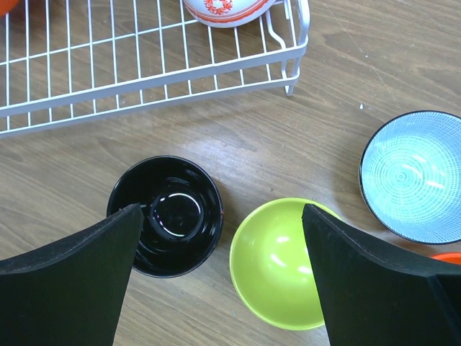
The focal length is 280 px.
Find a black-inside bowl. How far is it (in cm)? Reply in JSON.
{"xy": [178, 197], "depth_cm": 31.1}
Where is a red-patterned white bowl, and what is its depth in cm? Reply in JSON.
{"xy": [218, 14], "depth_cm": 26.7}
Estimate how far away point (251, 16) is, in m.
0.272
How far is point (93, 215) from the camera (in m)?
0.333
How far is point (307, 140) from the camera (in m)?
0.308
